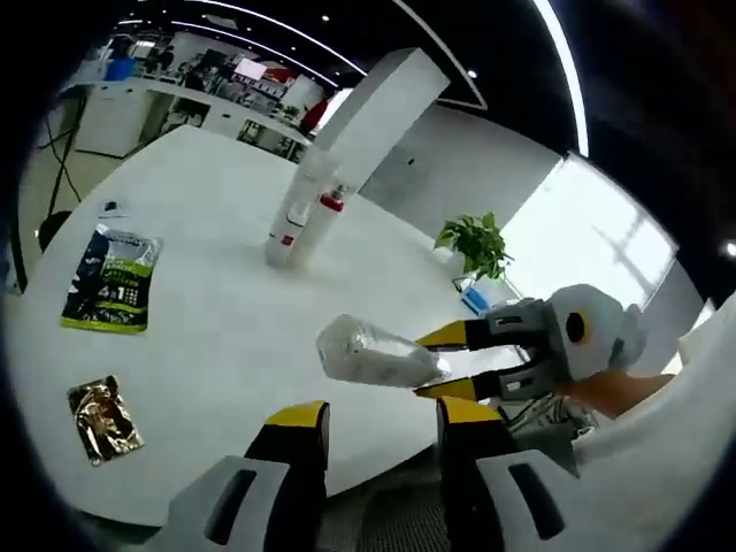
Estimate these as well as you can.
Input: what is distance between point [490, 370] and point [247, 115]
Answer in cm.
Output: 262.6 centimeters
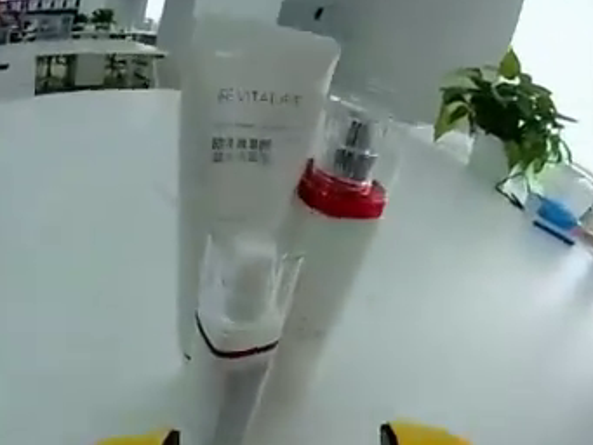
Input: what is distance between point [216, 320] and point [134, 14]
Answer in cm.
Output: 610.8 centimeters
